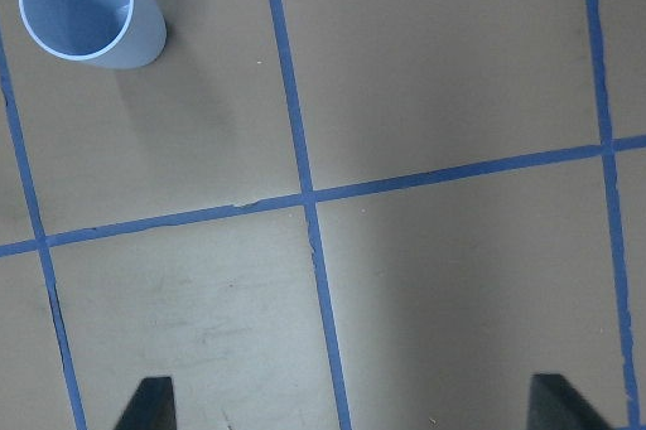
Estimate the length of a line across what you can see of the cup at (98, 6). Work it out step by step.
Physical size ≈ 9.6 cm
Opposite edges: (19, 6), (158, 6)
Size in the image = 158 − 19 = 139 px
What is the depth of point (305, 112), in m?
0.48
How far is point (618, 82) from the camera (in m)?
0.46
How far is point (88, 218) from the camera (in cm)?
51.5
